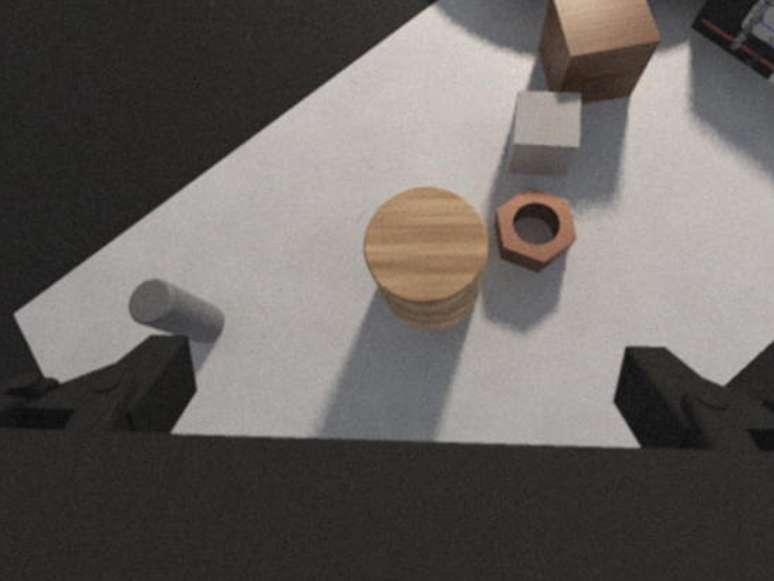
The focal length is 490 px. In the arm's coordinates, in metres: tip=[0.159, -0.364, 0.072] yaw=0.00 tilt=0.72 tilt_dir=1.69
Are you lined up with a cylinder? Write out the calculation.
Cylinder: at (426, 256)
Going straight down, the gripper lands at: (427, 397)
Offset right in the image ≈ 0.002 m
Offset up in the image ≈ 0.048 m
Image right, in the arm's axes = (cos(yaw), sin(yaw)) = (cos(0.00), sin(0.00)) = (1.000, 0.000)
Image up, in the arm's axes = (-sin(yaw), cos(yaw)) = (0.000, 1.000)
Move = offset right · image right + offset up · image up = 0.002 · (1.000, 0.000) + 0.048 · (0.000, 1.000) = (0.002, 0.048) m
Goal = tip + move = (0.159, -0.364) + (0.002, 0.048) = (0.161, -0.316) m
Length of the move = √(0.002² + 0.048²) = 0.048 m
Lined up (within 0.02 m)? 0.048 ≥ 0.02, so no
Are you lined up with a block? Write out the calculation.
Block: at (544, 132)
Going straight down, the gripper lands at: (427, 397)
Offset right in the image ≈ 0.053 m
Offset up in the image ≈ 0.115 m
Image right, in the arm's axes = (cos(yaw), sin(yaw)) = (cos(0.00), sin(0.00)) = (1.000, 0.000)
Image up, in the arm's axes = (-sin(yaw), cos(yaw)) = (0.000, 1.000)
Move = offset right · image right + offset up · image up = 0.053 · (1.000, 0.000) + 0.115 · (0.000, 1.000) = (0.053, 0.115) m
Goal = tip + move = (0.159, -0.364) + (0.053, 0.115) = (0.212, -0.249) m
Length of the move = √(0.053² + 0.115²) = 0.127 m
Lined up (within 0.02 m)? 0.127 ≥ 0.02, so no
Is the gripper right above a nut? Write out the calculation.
Nut: at (543, 212)
Going straight down, the gripper lands at: (427, 397)
Offset right in the image ≈ 0.054 m
Offset up in the image ≈ 0.085 m
Image right, in the arm's axes = (cos(yaw), sin(yaw)) = (cos(0.00), sin(0.00)) = (1.000, 0.000)
Image up, in the arm's axes = (-sin(yaw), cos(yaw)) = (0.000, 1.000)
Move = offset right · image right + offset up · image up = 0.054 · (1.000, 0.000) + 0.085 · (0.000, 1.000) = (0.054, 0.085) m
Goal = tip + move = (0.159, -0.364) + (0.054, 0.085) = (0.213, -0.279) m
Length of the move = √(0.054² + 0.085²) = 0.101 m
Lined up (within 0.02 m)? 0.101 ≥ 0.02, so no
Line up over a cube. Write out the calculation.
Cube: at (598, 39)
Going straight down, the gripper lands at: (427, 397)
Offset right in the image ≈ 0.078 m
Offset up in the image ≈ 0.156 m
Image right, in the arm's axes = (cos(yaw), sin(yaw)) = (cos(0.00), sin(0.00)) = (1.000, 0.000)
Image up, in the arm's axes = (-sin(yaw), cos(yaw)) = (0.000, 1.000)
Move = offset right · image right + offset up · image up = 0.078 · (1.000, 0.000) + 0.156 · (0.000, 1.000) = (0.078, 0.156) m
Goal = tip + move = (0.159, -0.364) + (0.078, 0.156) = (0.237, -0.208) m
Length of the move = √(0.078² + 0.156²) = 0.174 m
Lined up before the move (within 0.02 m)? 0.174 ≥ 0.02, so no
